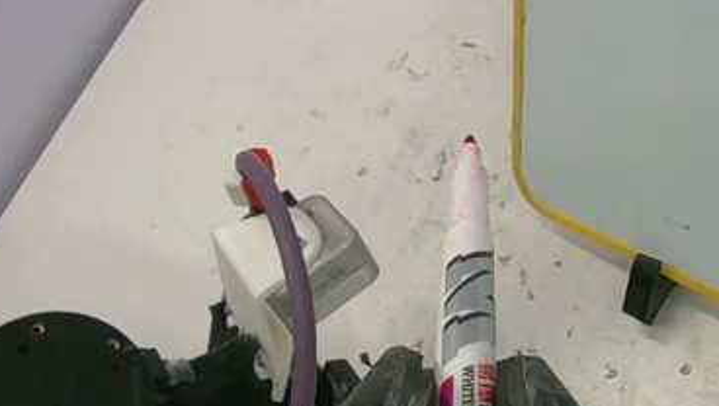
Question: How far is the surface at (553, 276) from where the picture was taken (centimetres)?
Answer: 44.8 centimetres

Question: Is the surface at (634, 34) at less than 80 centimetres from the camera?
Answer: Yes

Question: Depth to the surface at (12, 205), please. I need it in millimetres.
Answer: 792 millimetres

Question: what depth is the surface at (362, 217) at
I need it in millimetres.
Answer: 548 millimetres

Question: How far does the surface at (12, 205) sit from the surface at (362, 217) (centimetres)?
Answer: 38.9 centimetres

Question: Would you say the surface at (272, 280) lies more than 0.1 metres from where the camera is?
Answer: Yes

